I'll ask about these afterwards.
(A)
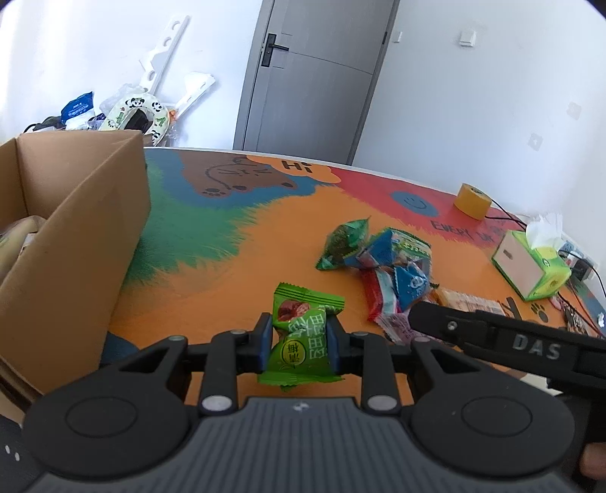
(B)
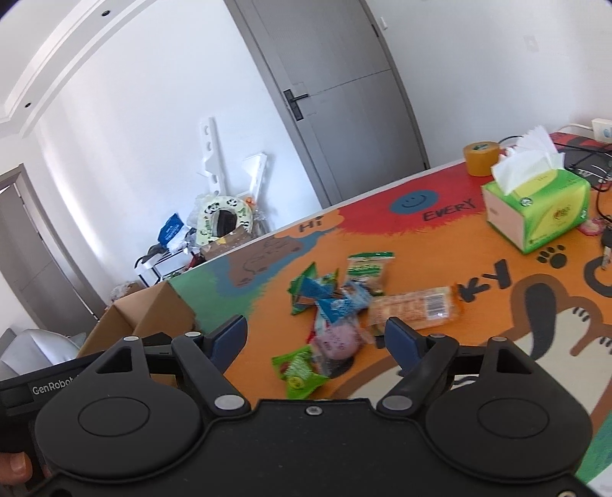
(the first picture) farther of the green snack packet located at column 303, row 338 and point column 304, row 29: point column 304, row 29
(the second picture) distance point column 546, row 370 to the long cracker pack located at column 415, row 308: 14.5 cm
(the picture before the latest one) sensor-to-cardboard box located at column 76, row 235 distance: 10.5 cm
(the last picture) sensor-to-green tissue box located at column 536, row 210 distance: 24.4 cm
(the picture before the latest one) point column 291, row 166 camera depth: 47.8 cm
